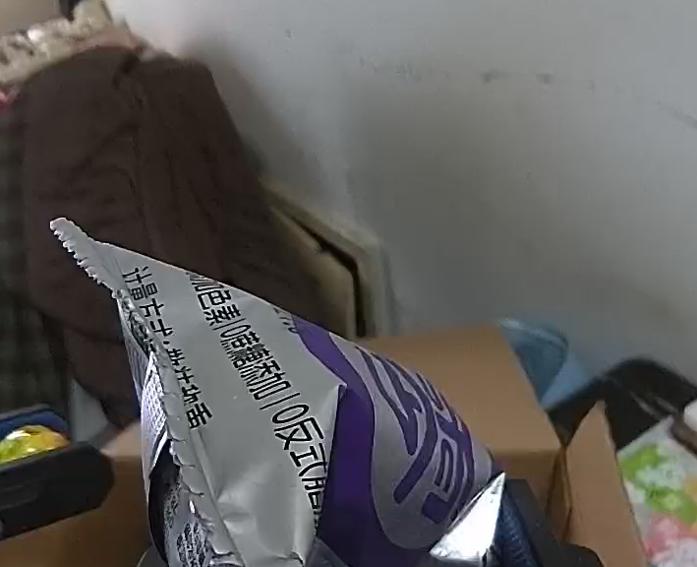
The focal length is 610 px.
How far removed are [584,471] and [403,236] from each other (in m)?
0.57

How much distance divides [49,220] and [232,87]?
23.50 inches

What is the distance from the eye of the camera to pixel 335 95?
2.628 feet

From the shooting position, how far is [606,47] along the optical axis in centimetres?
40.5

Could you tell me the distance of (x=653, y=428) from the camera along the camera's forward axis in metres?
0.38

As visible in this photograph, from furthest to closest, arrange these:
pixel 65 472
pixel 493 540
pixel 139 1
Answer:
pixel 139 1
pixel 65 472
pixel 493 540

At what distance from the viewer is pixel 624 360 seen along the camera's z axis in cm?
46.0

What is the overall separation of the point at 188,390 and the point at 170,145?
73.3cm

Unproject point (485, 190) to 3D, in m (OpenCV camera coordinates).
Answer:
(0.138, -0.095, 0.600)

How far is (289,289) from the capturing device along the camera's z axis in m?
0.86

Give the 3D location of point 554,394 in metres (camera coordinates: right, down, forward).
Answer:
(0.168, 0.088, 0.466)

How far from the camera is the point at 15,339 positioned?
65.7 centimetres

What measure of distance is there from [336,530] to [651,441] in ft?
1.21

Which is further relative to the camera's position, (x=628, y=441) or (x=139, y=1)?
(x=139, y=1)

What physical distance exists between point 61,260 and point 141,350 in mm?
653

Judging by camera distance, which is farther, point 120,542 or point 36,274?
point 36,274

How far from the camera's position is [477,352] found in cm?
42.4

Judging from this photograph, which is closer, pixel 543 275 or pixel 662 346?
pixel 662 346

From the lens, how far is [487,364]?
390 mm

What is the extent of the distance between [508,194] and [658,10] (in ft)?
0.82

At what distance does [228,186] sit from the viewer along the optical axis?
79.6 cm

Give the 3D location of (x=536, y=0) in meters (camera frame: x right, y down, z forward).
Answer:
(0.152, -0.236, 0.446)

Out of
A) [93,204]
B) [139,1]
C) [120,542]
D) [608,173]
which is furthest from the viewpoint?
[139,1]
